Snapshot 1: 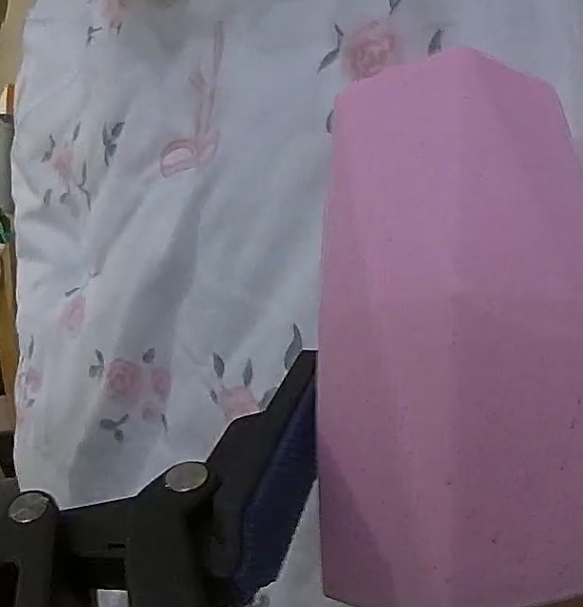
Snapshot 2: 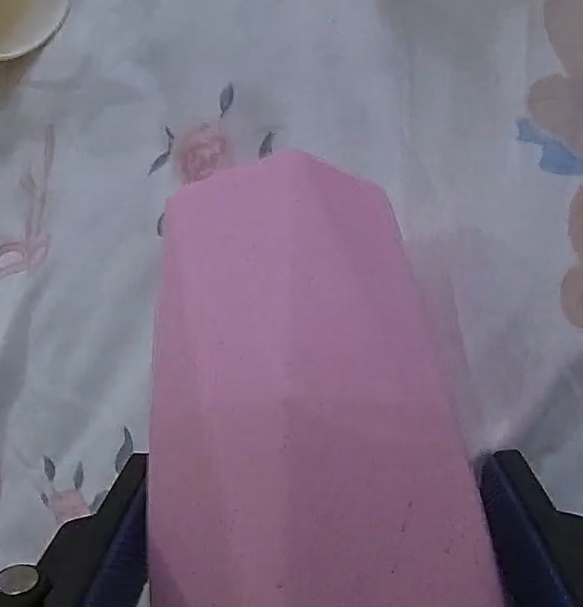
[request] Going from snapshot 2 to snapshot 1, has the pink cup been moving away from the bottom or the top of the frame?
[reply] the bottom
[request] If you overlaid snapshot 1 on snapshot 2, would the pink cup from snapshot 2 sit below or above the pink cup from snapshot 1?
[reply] below
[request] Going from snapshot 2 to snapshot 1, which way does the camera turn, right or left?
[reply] left
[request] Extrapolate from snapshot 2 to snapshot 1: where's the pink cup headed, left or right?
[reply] right
